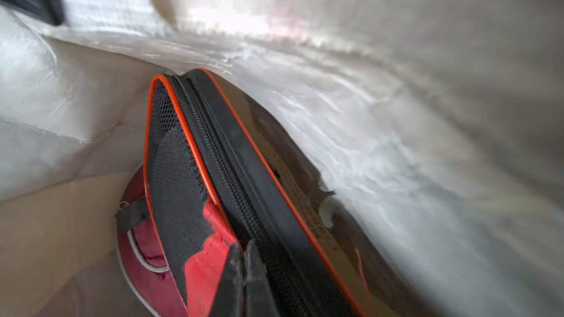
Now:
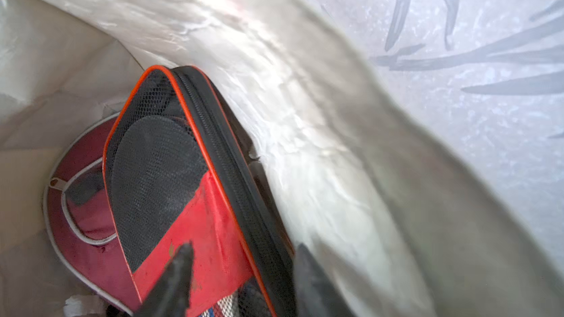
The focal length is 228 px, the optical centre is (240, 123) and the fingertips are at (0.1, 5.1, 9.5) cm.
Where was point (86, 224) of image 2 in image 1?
[148, 249]
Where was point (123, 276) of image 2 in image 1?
[179, 308]
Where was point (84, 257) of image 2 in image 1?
[146, 282]
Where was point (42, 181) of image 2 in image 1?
[113, 204]
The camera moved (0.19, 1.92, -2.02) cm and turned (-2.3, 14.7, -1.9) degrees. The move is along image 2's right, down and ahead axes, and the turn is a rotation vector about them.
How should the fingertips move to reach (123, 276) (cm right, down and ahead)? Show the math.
In image 1: (179, 308)
Lens distortion: small
Without the rotation = (179, 308) rotated by (2.3, -14.7, 1.9) degrees = (107, 310)
Shift in y = 310 - 276 = 34 px
Pixels from centre = 310 - 123 = 187 px
Depth = (focal length × move down - pixels from centre × move ahead) / shift = (228 × 1.92 - 187 × (-2.02)) / 34 = (437.76 - (-377.74)) / 34 = 815.5 / 34 = 24.0 cm
Right of the camera ≈ -12.4 cm
Down from the camera ≈ 15.1 cm
From the fingertips = (right, down, depth) - fingertips = (-12.4, 15.1, 24.0) - (0.1, 5.1, 9.5) = (-12.5, 10.0, 14.5) cm
If I closed now, would that point be between the fingertips? no
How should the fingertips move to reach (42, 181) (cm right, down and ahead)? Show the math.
In image 1: (113, 204)
Lens distortion: small, but non-square pixels can throw off triangulation
Estimated depth ≈ 24.6 cm
Right of the camera ≈ -21.5 cm
Down from the camera ≈ 5.9 cm
From the fingertips = (right, down, depth) - fingertips = (-21.5, 5.9, 24.6) - (0.1, 5.1, 9.5) = (-21.6, 0.8, 15.1) cm
If I closed now, would that point be between the fingertips? no
